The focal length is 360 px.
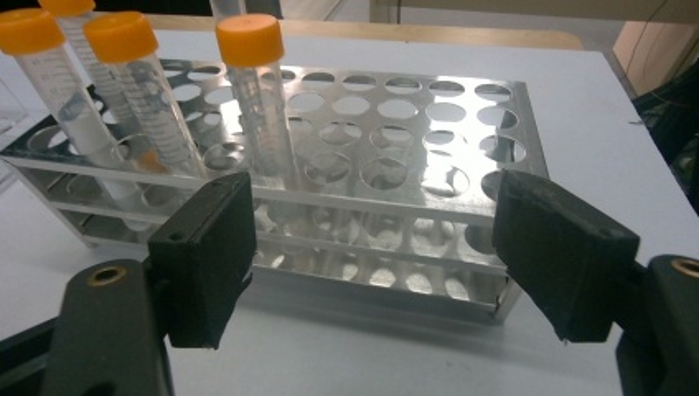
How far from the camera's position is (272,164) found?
0.145m

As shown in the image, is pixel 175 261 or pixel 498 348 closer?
pixel 175 261

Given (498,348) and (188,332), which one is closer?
(188,332)

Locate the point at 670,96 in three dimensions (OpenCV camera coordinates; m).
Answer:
(1.011, -0.318, 1.122)

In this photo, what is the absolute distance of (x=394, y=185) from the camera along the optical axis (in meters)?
0.140

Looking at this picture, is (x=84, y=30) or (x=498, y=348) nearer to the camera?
(x=84, y=30)

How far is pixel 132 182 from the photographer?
0.163 m

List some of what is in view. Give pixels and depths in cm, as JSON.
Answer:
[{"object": "metal rack", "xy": [429, 124], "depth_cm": 16.5}, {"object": "orange-capped tube", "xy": [254, 106], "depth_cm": 12.9}]

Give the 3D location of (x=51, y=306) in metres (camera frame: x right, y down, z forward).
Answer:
(-0.160, 0.059, 0.192)

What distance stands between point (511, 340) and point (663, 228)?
12.6 cm

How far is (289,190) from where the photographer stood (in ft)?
0.458

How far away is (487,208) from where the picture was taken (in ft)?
0.424

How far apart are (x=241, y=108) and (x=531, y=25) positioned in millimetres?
2344

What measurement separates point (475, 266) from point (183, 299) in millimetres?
115

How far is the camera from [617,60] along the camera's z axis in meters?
1.756

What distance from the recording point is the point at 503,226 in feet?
0.320

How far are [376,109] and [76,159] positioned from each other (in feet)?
0.457

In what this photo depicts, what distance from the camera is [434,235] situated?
148 mm
